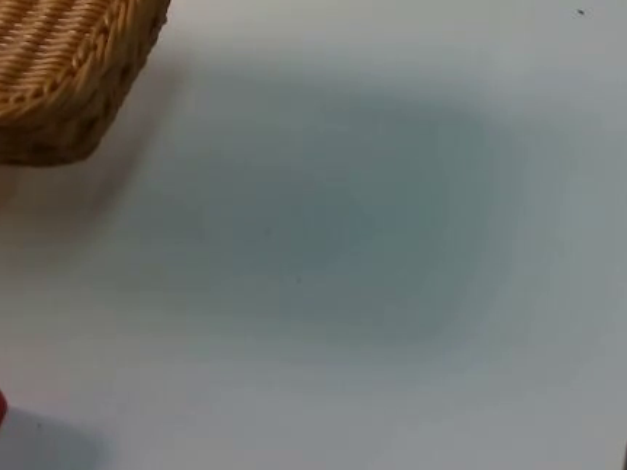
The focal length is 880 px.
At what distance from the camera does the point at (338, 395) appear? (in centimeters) That's 45.1 cm.
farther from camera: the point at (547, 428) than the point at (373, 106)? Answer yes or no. no
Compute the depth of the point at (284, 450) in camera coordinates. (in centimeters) That's 43.1 cm.
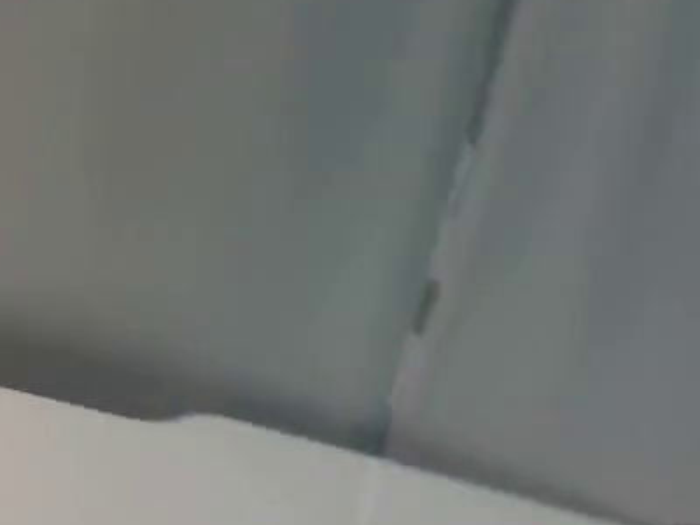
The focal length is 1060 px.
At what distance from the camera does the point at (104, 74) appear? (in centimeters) That's 68.8 cm.
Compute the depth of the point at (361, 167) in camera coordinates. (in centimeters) That's 70.4 cm.
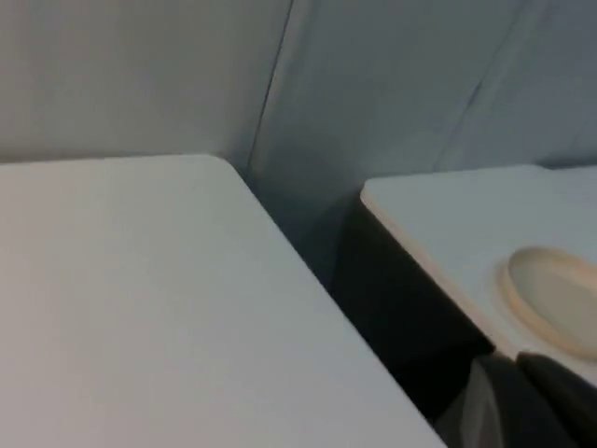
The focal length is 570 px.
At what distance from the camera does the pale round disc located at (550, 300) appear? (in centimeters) That's 87.6 cm.
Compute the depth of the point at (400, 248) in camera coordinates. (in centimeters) That's 103.8 cm.
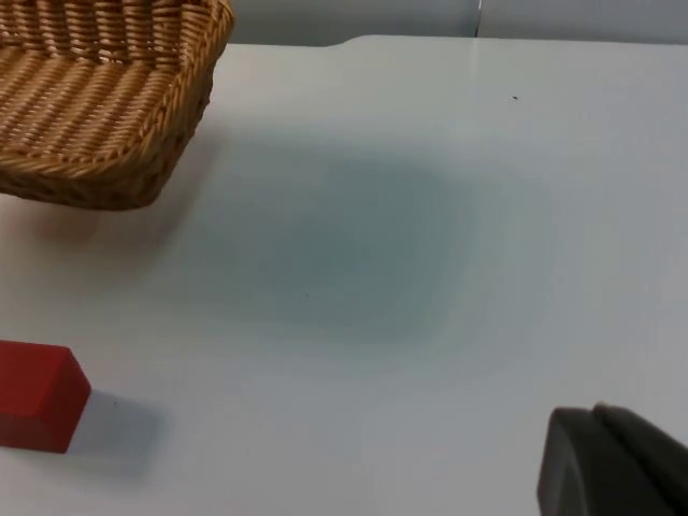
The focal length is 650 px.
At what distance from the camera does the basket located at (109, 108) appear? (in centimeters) That's 53.3 cm.
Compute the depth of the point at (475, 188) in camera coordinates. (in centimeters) That's 58.3 cm.
